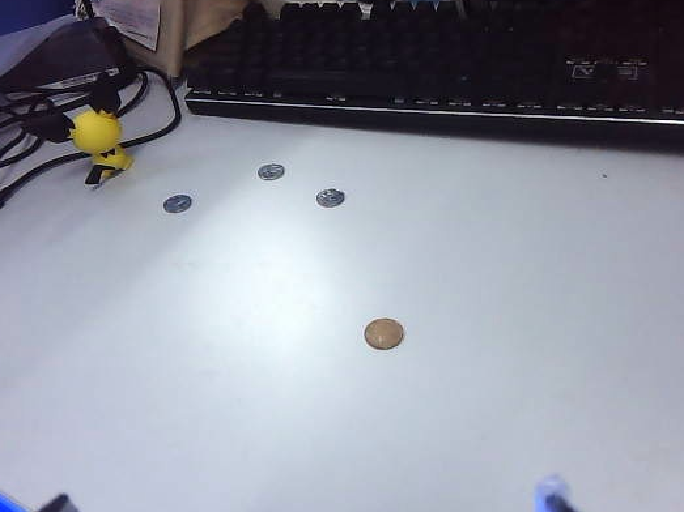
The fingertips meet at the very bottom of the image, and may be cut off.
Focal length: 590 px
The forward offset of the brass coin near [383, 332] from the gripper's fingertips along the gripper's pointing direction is 18.3 centimeters.
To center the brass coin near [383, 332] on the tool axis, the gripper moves 1.6 centimeters right and 10.5 centimeters down.
